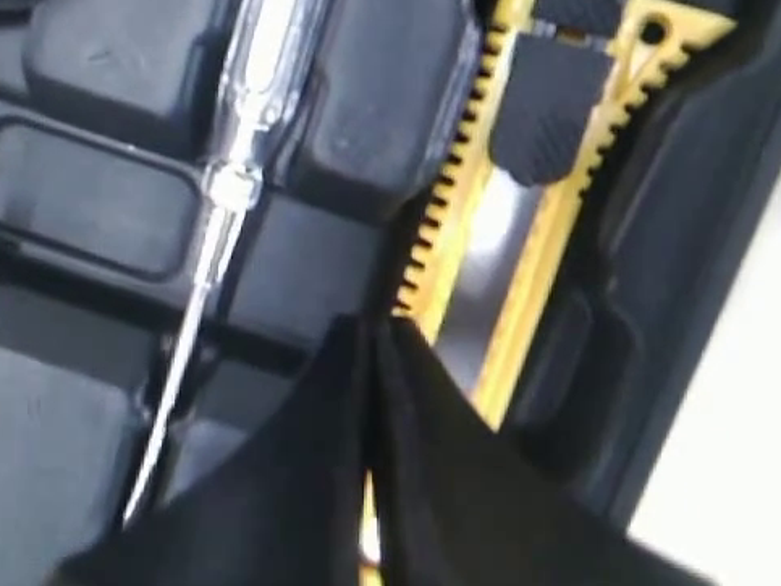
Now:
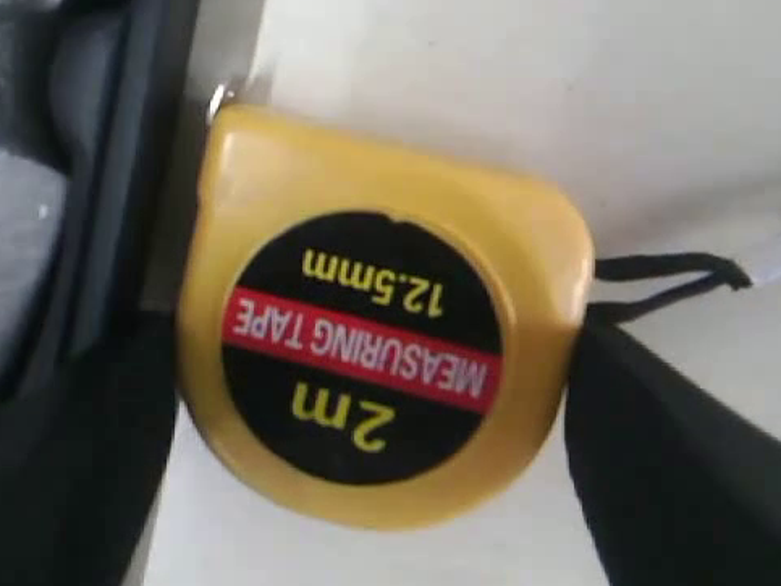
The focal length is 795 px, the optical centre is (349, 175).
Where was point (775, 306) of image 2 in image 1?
out of view
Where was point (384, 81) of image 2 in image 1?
out of view
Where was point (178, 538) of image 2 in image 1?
out of view
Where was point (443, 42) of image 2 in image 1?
out of view
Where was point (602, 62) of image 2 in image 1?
out of view
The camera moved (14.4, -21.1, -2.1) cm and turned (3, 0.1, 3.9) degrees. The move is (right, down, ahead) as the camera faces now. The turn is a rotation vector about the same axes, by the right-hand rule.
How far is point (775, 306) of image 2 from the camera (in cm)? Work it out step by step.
In image 1: out of view, so can't triangulate
Depth ≈ 12.8 cm
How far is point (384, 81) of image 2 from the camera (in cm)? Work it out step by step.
In image 1: out of view, so can't triangulate
Depth ≈ 12.9 cm
